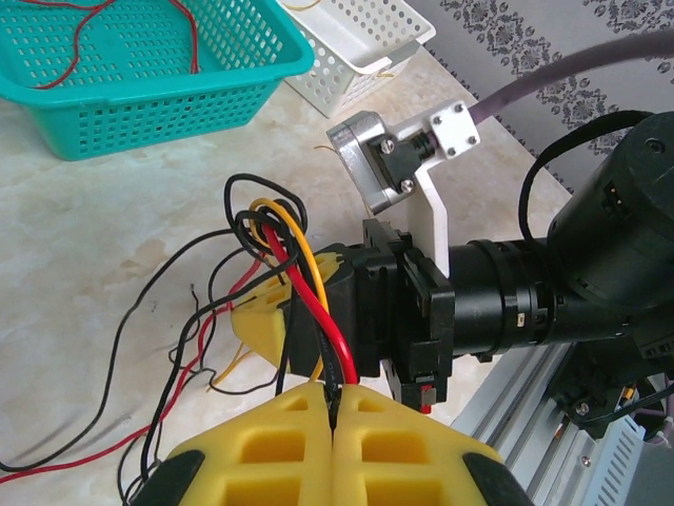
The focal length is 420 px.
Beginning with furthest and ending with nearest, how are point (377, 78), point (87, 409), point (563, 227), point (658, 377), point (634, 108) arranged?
point (634, 108), point (377, 78), point (658, 377), point (87, 409), point (563, 227)

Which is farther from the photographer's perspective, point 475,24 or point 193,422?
point 475,24

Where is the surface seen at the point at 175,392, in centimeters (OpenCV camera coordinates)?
(-11.2, 9.9, 29.9)

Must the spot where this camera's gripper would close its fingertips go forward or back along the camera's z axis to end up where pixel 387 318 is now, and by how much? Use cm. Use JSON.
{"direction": "forward", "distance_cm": 10.1}

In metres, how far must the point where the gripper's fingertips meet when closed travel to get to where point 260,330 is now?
0.107

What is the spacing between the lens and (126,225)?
0.350 metres

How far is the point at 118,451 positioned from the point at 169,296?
115mm

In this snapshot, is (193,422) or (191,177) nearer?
(193,422)

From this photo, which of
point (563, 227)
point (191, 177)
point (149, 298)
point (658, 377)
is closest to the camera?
point (563, 227)

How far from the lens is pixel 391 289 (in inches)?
7.45

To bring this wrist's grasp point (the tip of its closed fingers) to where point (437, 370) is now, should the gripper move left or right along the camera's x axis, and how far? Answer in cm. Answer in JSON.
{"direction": "right", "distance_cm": 4.4}

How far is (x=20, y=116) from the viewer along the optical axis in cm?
36.1

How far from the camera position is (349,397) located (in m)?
0.084

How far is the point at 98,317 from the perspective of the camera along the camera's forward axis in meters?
0.306

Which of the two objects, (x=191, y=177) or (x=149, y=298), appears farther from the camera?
(x=191, y=177)

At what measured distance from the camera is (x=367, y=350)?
7.89 inches

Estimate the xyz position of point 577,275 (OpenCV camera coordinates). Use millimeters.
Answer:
(103, 8, 171)

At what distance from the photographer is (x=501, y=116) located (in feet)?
2.438

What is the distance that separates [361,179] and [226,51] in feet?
1.213

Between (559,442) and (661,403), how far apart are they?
16.7 centimetres

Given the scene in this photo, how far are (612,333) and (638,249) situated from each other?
0.077 m

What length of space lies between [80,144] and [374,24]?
0.459 metres

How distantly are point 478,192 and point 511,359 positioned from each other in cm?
23.2

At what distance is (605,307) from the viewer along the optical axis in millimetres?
172

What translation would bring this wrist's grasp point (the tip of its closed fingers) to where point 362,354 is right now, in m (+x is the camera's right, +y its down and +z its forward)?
(0.015, 0.013, 0.107)

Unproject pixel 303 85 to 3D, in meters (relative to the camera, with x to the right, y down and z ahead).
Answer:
(-0.032, -0.208, 0.505)

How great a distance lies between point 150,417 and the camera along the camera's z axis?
287 mm
